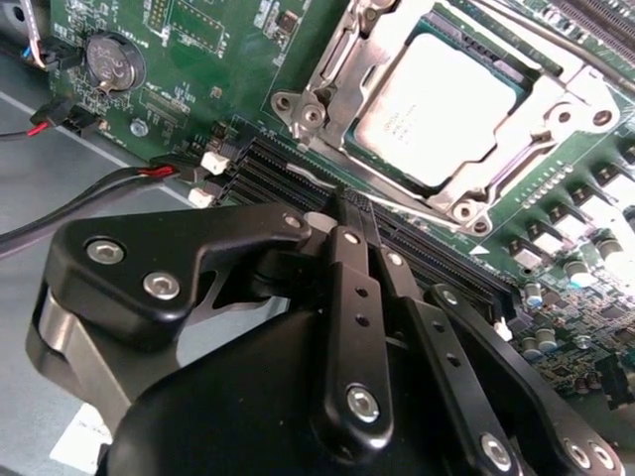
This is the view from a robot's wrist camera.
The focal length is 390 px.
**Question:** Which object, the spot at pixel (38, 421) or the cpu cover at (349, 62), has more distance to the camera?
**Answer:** The cpu cover at (349, 62).

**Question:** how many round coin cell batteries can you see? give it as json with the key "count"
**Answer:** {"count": 1}

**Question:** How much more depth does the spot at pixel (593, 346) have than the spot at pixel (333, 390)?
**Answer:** 12.4 cm.

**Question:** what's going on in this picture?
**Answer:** a black robotic gripper is reaching over a green computer motherboard, with its fingertips near the long black slots beside a silver processor.

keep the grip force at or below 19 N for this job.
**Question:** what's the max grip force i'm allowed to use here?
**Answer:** the grip force limit is 19 N.

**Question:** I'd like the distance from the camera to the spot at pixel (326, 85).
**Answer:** 13.8 cm.

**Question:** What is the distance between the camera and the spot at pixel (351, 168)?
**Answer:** 15.8 cm.

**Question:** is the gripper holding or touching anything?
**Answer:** looks like it's at the black slots, no clear object held

